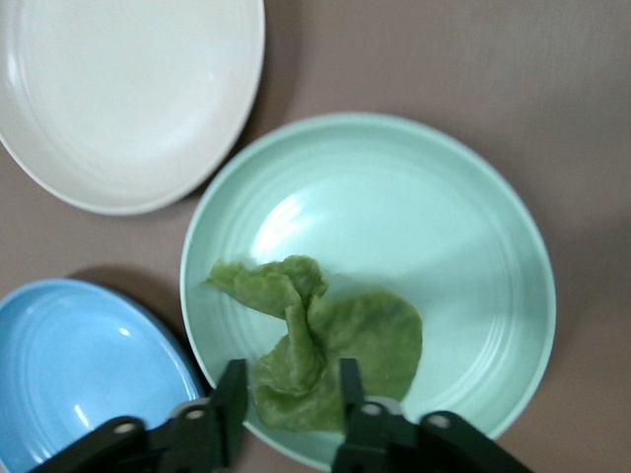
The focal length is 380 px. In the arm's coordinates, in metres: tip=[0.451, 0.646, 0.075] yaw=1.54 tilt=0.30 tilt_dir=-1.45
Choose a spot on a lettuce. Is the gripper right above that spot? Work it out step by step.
Lettuce: pixel (315, 349)
Spot straight below the gripper: (320, 336)
Error right in the image ≈ -0.003 m
Error up in the image ≈ -0.008 m
Image right, in the arm's axes = (cos(yaw), sin(yaw)) = (cos(1.54), sin(1.54)) = (0.031, 1.000)
Image up, in the arm's axes = (-sin(yaw), cos(yaw)) = (-1.000, 0.031)
Move = error right × image right + error up × image up = -0.003 × (0.031, 1.000) + (-0.008) × (-1.000, 0.031) = (0.008, -0.003) m
Goal = tip + move = (0.451, 0.646) + (0.008, -0.003) = (0.459, 0.643) m
Distance to move = √(0.008² + (-0.003)²) = 0.009 m
Lined up (within 0.02 m)? 0.009 < 0.02, so yes
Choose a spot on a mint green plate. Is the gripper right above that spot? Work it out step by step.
Mint green plate: pixel (463, 227)
Spot straight below the gripper: (320, 336)
Error right in the image ≈ 0.072 m
Error up in the image ≈ 0.057 m
Image right, in the arm's axes = (cos(yaw), sin(yaw)) = (cos(1.54), sin(1.54)) = (0.031, 1.000)
Image up, in the arm's axes = (-sin(yaw), cos(yaw)) = (-1.000, 0.031)
Move = error right × image right + error up × image up = 0.072 × (0.031, 1.000) + 0.057 × (-1.000, 0.031) = (-0.055, 0.074) m
Goal = tip + move = (0.451, 0.646) + (-0.055, 0.074) = (0.396, 0.720) m
Distance to move = √((-0.055)² + 0.074²) = 0.092 m
Lined up (within 0.02 m)? 0.092 ≥ 0.02, so no
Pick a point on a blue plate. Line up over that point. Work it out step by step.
Blue plate: pixel (69, 356)
Spot straight below the gripper: (320, 336)
Error right in the image ≈ -0.206 m
Error up in the image ≈ -0.047 m
Image right, in the arm's axes = (cos(yaw), sin(yaw)) = (cos(1.54), sin(1.54)) = (0.031, 1.000)
Image up, in the arm's axes = (-sin(yaw), cos(yaw)) = (-1.000, 0.031)
Move = error right × image right + error up × image up = -0.206 × (0.031, 1.000) + (-0.047) × (-1.000, 0.031) = (0.041, -0.207) m
Goal = tip + move = (0.451, 0.646) + (0.041, -0.207) = (0.492, 0.439) m
Distance to move = √(0.041² + (-0.207)²) = 0.211 m
Already lined up (within 0.02 m)? 0.211 ≥ 0.02, so no
